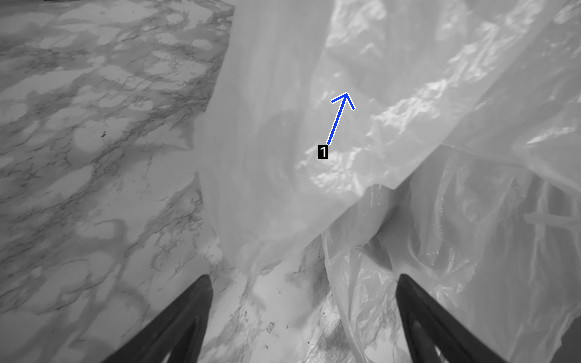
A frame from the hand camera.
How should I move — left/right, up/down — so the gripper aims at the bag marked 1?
0.5 in to the right and 3.1 in up
